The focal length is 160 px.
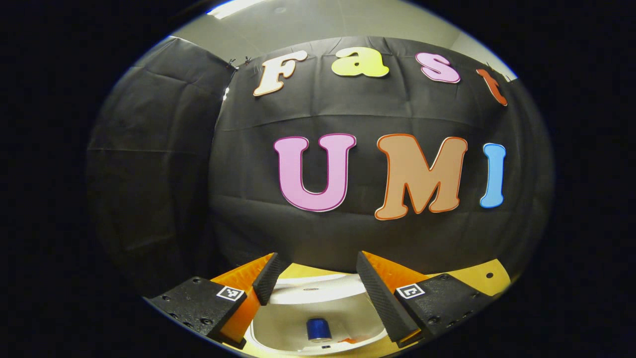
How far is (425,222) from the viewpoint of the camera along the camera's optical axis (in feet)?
1.39

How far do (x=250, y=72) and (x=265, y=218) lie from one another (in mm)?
884

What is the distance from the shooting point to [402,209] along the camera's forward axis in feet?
1.46

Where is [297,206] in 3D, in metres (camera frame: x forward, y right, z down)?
(0.576, -0.076, 0.111)

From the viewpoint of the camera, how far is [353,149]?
1.555 ft

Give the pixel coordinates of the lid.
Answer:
[313,292]

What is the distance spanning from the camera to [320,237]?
0.57 m

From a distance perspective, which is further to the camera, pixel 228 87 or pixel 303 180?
pixel 228 87

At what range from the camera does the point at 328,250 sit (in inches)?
22.36

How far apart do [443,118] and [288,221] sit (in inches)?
28.08

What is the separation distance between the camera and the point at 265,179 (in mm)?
610

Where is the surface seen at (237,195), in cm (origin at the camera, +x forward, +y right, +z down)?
(66.3, -37.6, 8.0)

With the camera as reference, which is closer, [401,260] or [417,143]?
[417,143]

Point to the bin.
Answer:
(278, 325)

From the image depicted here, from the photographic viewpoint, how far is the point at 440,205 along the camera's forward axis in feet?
1.30

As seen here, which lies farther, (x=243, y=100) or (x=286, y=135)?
(x=243, y=100)

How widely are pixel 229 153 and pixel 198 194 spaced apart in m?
0.30

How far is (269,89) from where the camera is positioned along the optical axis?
57.5 cm

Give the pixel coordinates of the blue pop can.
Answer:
(319, 329)

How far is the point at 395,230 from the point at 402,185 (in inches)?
7.18
